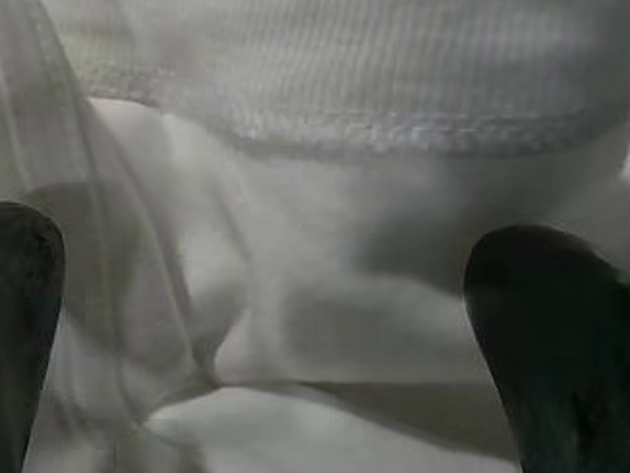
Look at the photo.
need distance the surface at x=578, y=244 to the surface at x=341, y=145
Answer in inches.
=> 1.1 inches
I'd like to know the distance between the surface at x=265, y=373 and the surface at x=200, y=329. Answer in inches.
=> 0.5 inches
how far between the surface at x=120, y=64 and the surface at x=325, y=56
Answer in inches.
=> 1.3 inches
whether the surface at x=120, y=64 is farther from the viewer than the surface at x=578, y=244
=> yep
